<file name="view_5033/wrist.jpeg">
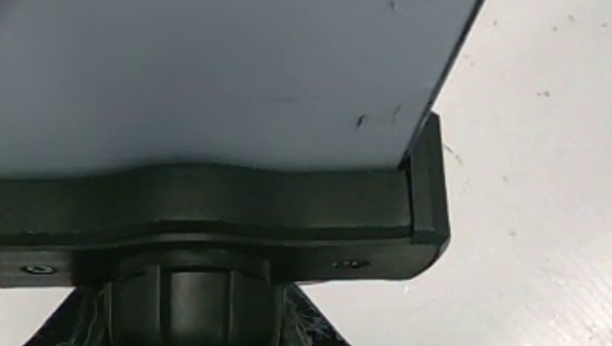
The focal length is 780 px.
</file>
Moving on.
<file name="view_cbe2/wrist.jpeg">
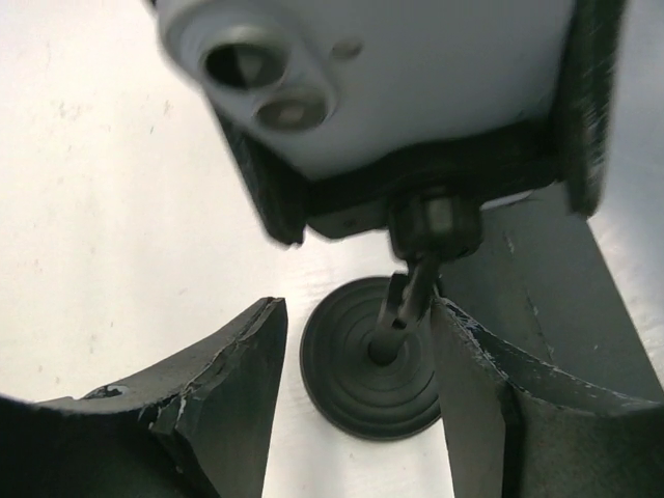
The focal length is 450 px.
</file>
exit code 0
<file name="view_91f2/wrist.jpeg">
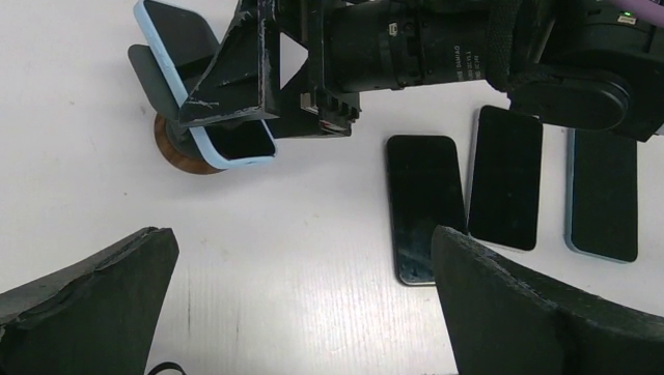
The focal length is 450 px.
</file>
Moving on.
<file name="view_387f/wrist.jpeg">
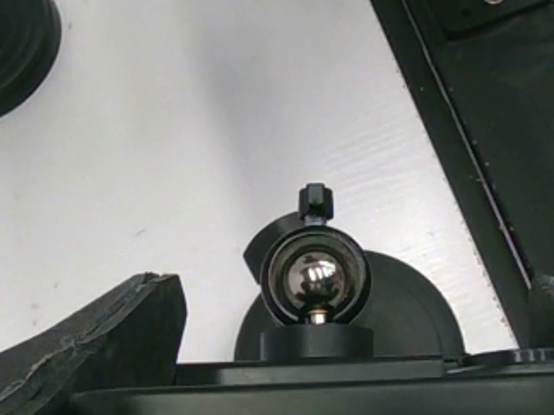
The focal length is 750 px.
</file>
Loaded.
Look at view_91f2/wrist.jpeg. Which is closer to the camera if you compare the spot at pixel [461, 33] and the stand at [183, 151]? The spot at pixel [461, 33] is the nearer one.
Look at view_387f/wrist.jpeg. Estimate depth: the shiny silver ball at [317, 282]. Its depth is about 18.2 cm.
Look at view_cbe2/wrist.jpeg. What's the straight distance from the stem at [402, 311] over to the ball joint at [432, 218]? Roughly 4.4 cm in a straight line.
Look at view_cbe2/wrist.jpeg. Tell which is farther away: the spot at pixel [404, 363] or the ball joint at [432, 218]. The spot at pixel [404, 363] is farther.
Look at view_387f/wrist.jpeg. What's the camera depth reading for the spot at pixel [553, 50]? The spot at pixel [553, 50] sits about 40.5 cm away.
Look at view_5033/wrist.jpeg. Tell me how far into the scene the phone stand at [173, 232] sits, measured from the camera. Looks like 10.9 cm.
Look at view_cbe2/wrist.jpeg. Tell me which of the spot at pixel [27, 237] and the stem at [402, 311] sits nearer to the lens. The closer one is the stem at [402, 311].
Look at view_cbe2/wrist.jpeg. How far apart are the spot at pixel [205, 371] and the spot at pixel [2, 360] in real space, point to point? That's roughly 33.3 cm.
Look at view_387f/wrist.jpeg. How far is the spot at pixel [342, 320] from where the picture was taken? About 18.1 cm from the camera.
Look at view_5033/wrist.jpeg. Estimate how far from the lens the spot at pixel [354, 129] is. Roughly 10.7 cm.
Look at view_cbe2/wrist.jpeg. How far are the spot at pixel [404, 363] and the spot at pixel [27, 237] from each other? 31.2 cm or so.
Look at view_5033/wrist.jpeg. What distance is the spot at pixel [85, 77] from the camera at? 9.0 cm from the camera.
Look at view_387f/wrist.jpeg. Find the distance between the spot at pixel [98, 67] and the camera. 47.5 cm or so.
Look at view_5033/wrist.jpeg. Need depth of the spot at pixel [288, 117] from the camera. 10.2 cm from the camera.
